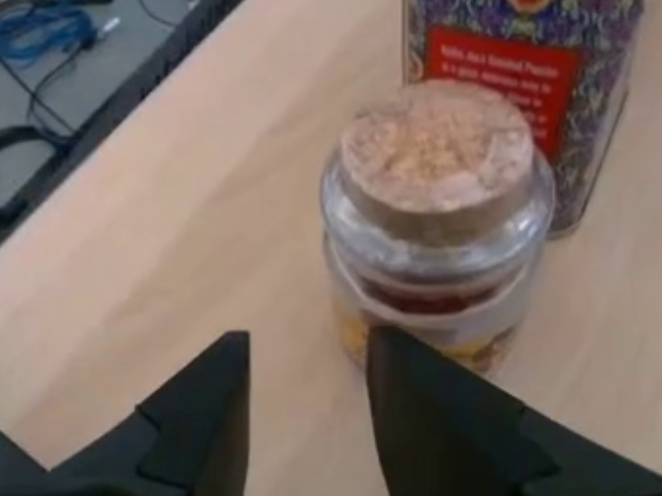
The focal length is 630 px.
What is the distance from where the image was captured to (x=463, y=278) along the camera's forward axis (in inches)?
4.30

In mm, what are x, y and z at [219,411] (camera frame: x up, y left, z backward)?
(-19, 13, -71)

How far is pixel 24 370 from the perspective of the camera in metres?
0.155

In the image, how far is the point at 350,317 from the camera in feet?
0.416

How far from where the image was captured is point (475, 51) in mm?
134

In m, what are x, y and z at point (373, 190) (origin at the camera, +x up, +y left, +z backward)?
(0.009, -0.007, -0.105)

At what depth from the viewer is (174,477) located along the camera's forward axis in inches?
2.24

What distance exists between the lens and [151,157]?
0.196 meters

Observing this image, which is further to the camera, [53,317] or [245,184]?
[245,184]

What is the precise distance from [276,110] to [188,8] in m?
1.806

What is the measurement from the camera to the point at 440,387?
0.265 feet

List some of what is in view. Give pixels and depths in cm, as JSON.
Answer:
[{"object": "red tin", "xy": [532, 26], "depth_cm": 12.6}, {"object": "cork-lidded jar", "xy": [434, 221], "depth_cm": 10.4}]

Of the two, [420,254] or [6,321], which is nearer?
[420,254]

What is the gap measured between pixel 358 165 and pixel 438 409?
0.046 m

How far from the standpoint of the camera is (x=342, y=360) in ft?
0.493

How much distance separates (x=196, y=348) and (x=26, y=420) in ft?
0.148

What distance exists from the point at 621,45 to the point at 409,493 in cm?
9.2

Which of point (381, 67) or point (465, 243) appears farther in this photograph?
point (381, 67)
